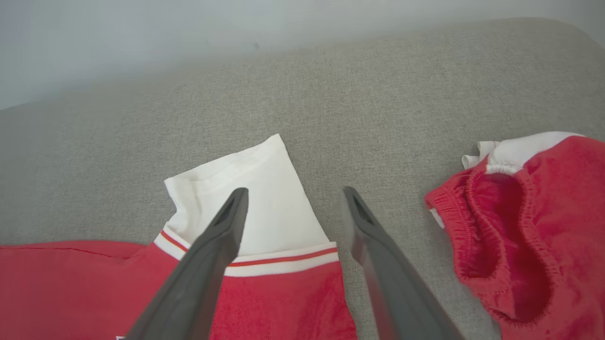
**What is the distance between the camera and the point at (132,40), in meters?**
0.414 m or so.

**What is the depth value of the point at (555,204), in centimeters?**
I'd estimate 15.9 cm.

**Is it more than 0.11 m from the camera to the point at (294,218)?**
yes

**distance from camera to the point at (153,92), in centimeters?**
Looks like 30.0 cm.

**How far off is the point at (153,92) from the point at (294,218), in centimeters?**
Somewhere around 25.5 cm.

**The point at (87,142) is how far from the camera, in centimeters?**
27.6 cm, roughly.

